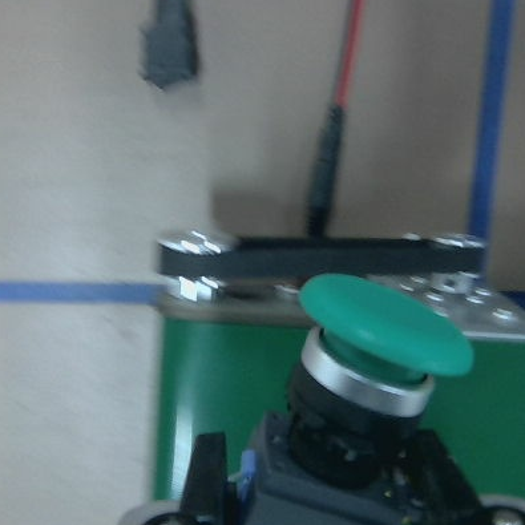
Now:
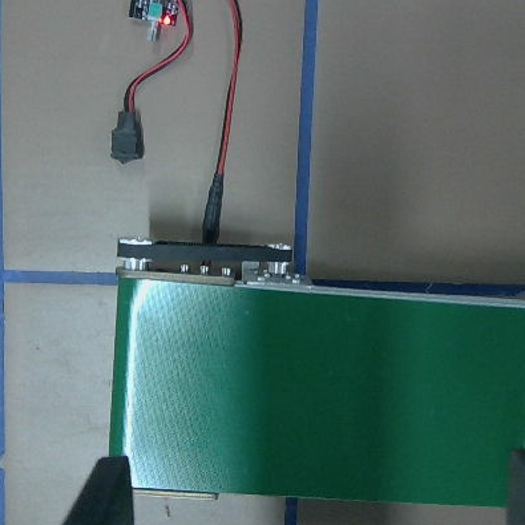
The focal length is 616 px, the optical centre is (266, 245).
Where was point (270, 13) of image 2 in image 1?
out of view
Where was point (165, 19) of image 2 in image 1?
out of view
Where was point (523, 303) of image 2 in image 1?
out of view
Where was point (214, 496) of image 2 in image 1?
out of view
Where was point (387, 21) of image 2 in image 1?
out of view
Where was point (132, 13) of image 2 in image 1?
out of view
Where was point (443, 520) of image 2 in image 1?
out of view
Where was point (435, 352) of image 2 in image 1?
out of view
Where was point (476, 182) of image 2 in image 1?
out of view
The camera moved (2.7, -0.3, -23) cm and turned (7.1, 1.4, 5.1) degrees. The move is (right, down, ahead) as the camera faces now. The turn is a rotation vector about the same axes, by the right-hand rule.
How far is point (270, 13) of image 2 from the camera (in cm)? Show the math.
Match in image 1: out of view, so can't triangulate
Depth ≈ 47.5 cm
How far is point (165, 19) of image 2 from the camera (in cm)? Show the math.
Match in image 1: out of view, so can't triangulate
Depth ≈ 46.9 cm
